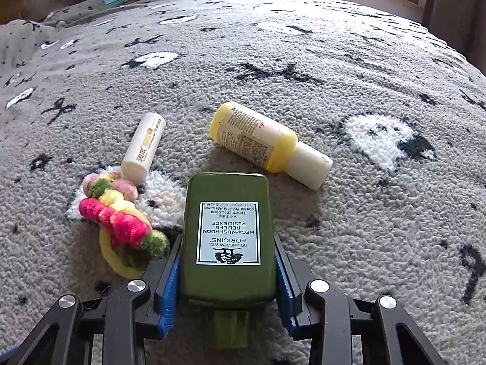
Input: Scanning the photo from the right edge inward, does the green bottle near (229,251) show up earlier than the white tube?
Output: yes
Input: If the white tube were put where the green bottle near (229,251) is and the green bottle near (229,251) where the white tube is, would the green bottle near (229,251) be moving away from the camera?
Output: yes
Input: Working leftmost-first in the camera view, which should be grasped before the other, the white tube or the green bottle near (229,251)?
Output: the white tube
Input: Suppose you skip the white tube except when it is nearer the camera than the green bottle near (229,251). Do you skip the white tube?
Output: yes
